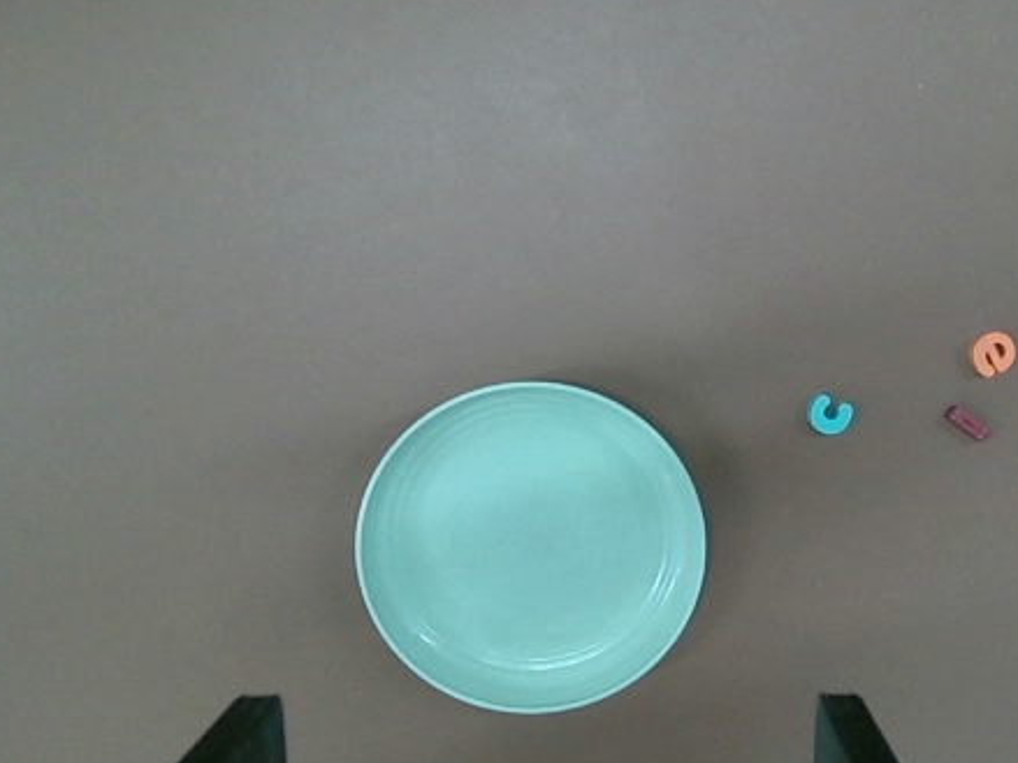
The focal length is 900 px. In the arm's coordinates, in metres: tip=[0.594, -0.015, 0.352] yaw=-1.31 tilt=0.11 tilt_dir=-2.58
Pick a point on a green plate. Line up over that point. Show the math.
Green plate: at (534, 525)
Going straight down, the gripper lands at: (571, 362)
Error right in the image ~ -0.024 m
Error up in the image ~ -0.094 m
Image right, in the arm's axes = (cos(yaw), sin(yaw)) = (cos(-1.31), sin(-1.31)) = (0.258, -0.966)
Image up, in the arm's axes = (-sin(yaw), cos(yaw)) = (0.966, 0.258)
Move = error right * image right + error up * image up = -0.024 * (0.258, -0.966) + (-0.094) * (0.966, 0.258) = (-0.097, -0.001) m
Goal = tip + move = (0.594, -0.015) + (-0.097, -0.001) = (0.497, -0.016) m
Length of the move = sqrt((-0.097)**2 + (-0.001)**2) = 0.097 m
Lined up before moving (within 0.02 m)? 0.097 >= 0.02, so no
